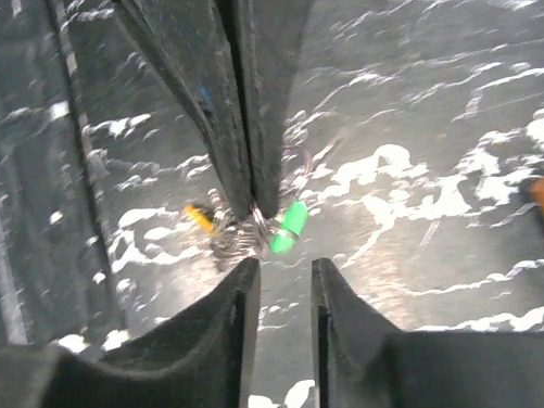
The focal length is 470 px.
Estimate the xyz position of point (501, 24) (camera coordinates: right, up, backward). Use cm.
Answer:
(16.2, 12.7, -32.1)

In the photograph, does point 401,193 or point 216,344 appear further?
point 401,193

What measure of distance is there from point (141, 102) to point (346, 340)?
290mm

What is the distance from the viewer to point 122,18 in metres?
0.15

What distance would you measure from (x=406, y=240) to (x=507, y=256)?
0.07 m

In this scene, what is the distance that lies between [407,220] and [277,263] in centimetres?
9.5

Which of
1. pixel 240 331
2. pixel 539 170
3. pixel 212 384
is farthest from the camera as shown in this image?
pixel 539 170

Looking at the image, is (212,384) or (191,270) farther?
(191,270)

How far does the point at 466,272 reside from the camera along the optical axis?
1.049 ft

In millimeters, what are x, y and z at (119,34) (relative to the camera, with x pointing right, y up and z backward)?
(-105, 118, -336)

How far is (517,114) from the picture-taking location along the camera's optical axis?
0.32m

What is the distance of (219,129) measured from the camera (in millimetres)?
120

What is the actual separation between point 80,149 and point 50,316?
0.389 feet

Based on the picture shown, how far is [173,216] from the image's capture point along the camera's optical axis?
0.33m

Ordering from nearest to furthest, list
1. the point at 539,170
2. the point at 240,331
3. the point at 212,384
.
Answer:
the point at 212,384 < the point at 240,331 < the point at 539,170

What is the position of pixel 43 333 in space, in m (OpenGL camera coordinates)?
(-0.158, -0.090, -0.337)

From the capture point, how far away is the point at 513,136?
1.047ft

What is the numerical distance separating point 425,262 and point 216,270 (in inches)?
5.72

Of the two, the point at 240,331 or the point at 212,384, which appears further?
the point at 240,331

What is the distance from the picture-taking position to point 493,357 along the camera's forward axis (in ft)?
0.10

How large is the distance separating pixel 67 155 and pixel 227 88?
0.26 m

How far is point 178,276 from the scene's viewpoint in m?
0.33

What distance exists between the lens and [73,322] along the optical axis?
337 mm
